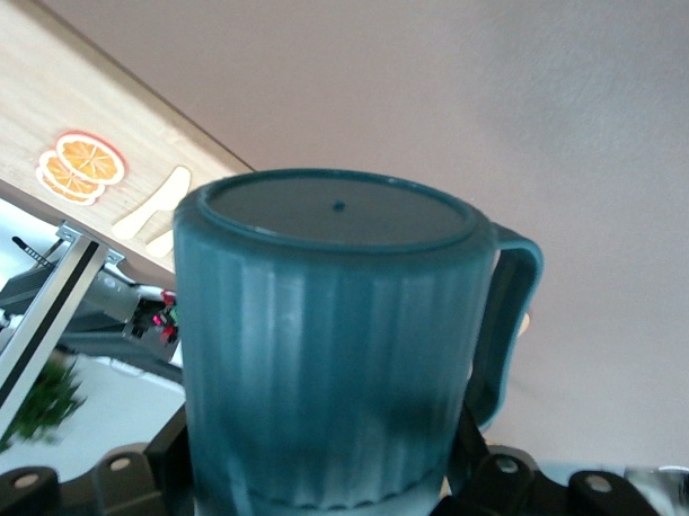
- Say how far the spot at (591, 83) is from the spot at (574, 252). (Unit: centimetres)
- 17.8 centimetres
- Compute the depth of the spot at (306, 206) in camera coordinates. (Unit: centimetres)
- 10.5 centimetres
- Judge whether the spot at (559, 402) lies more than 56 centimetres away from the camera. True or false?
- True
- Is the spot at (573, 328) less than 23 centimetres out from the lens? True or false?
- False
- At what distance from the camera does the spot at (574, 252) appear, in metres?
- 0.395 metres
